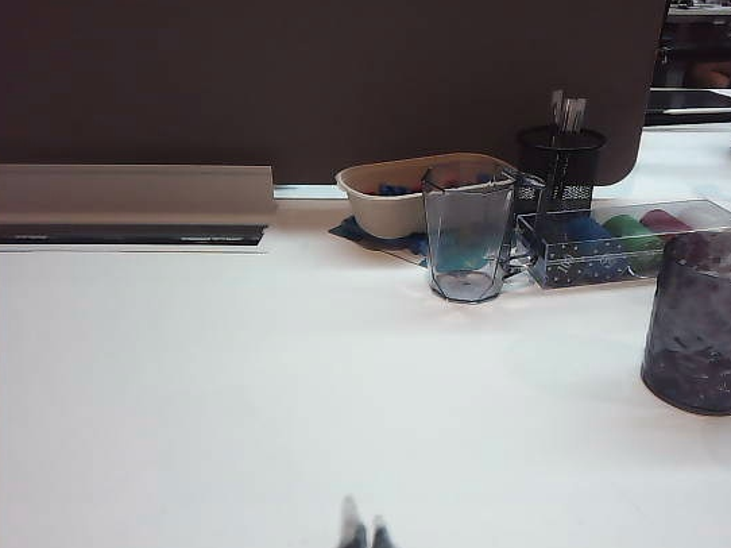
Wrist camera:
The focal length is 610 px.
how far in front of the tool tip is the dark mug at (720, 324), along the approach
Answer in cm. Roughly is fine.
around 25 centimeters
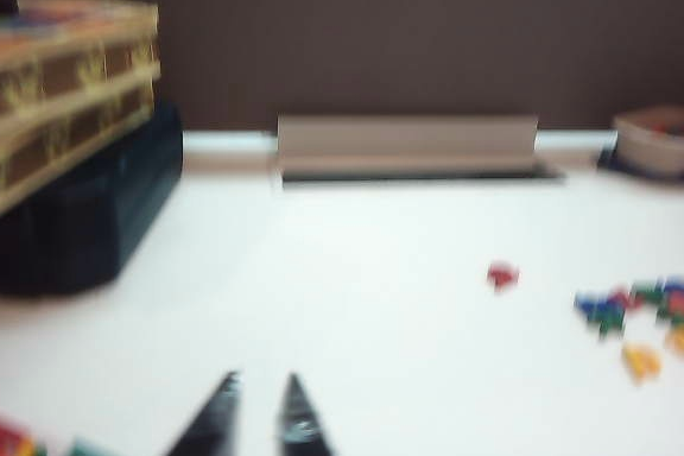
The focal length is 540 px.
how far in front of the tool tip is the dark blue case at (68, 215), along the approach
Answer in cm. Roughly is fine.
around 27 centimeters
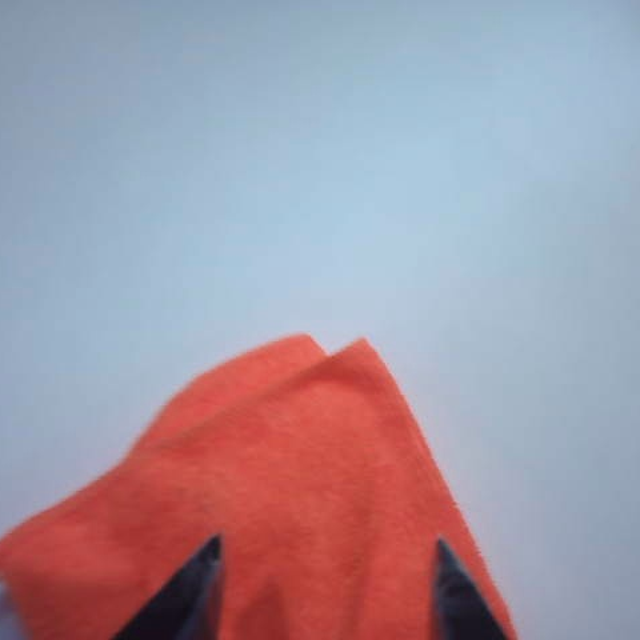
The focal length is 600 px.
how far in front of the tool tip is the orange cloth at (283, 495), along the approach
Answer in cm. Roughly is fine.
around 8 centimeters
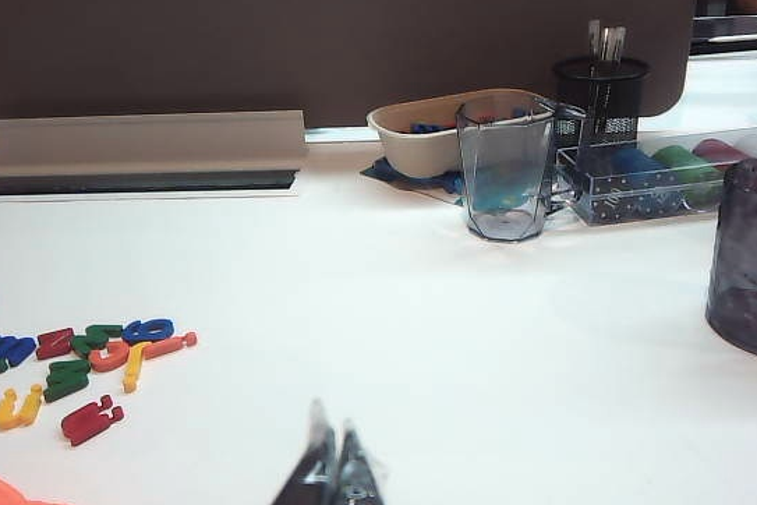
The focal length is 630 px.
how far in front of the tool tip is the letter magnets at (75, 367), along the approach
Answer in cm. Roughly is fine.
around 21 centimeters
